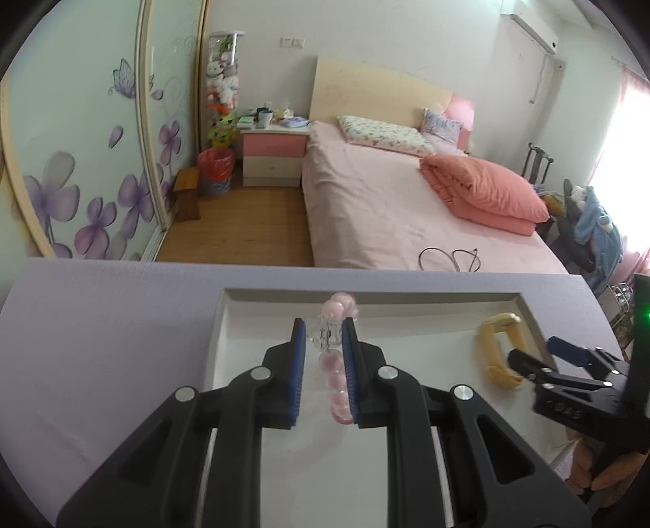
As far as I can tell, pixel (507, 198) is 0.95 m from the camera.
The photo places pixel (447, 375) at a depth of 0.19 m.
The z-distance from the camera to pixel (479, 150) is 2.05 m.
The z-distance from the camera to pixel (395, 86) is 1.55 m.
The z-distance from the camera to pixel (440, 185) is 1.20 m.
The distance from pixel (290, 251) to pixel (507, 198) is 1.18 m.
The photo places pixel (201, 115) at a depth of 1.50 m.
